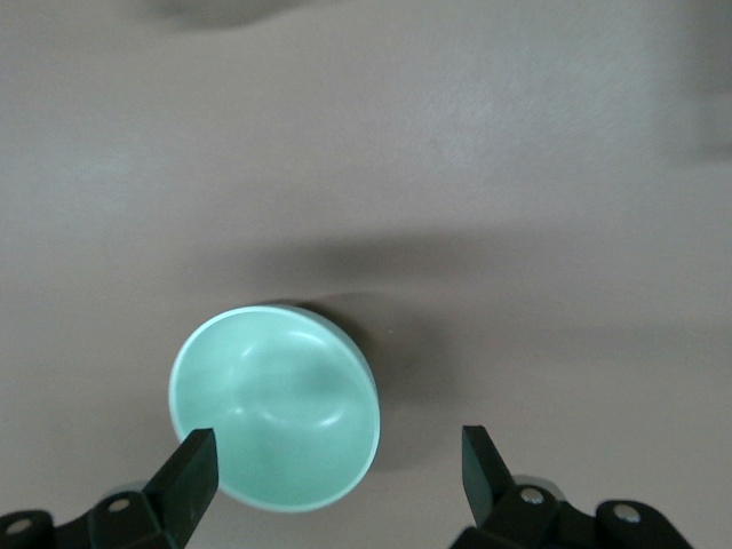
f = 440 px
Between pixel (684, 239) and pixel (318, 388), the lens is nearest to pixel (684, 239).
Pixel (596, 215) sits 25.9 cm from the camera.
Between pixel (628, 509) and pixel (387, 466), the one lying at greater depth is pixel (387, 466).
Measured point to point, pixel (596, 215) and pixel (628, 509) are 20.0 cm apart.
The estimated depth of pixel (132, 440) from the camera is 35.9 cm.
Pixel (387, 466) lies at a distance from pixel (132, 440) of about 21.1 cm.
